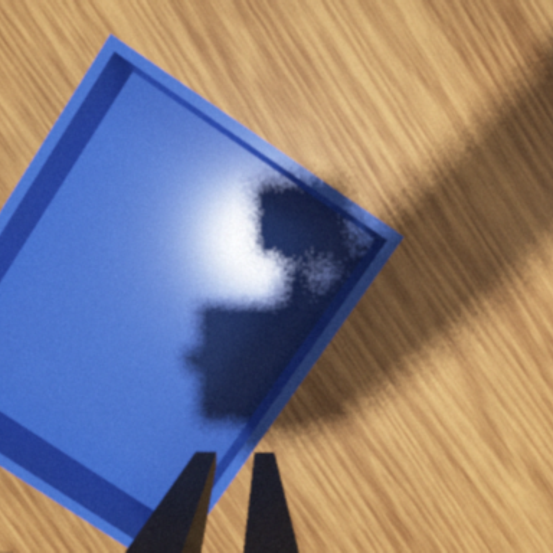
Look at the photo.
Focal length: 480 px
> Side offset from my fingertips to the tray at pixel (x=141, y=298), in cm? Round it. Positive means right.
-6
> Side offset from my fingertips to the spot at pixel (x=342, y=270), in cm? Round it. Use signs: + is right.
5
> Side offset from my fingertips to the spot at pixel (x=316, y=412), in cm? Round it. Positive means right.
4
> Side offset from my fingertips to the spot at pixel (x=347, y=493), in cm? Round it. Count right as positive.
6
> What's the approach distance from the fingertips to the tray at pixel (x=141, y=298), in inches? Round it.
6
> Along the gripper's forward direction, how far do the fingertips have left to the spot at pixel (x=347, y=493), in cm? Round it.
14
